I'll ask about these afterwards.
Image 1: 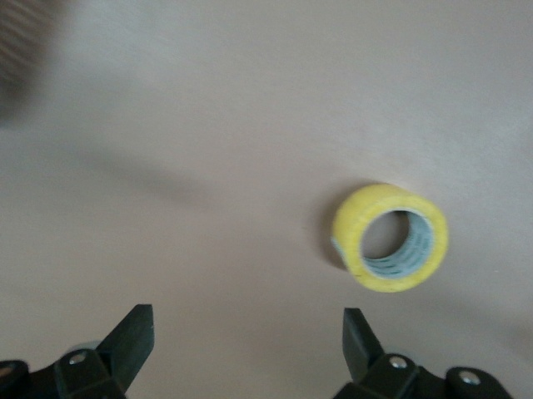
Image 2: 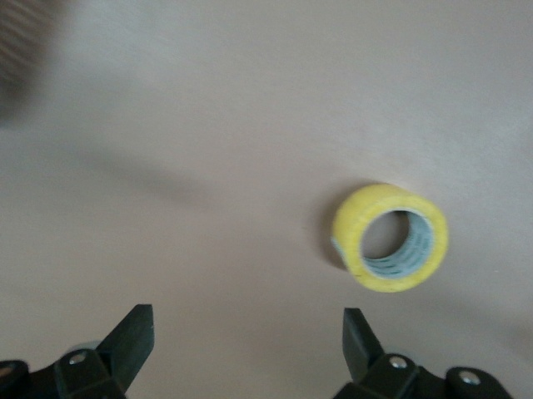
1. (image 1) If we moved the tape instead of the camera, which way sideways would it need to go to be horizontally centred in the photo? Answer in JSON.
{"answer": "left"}
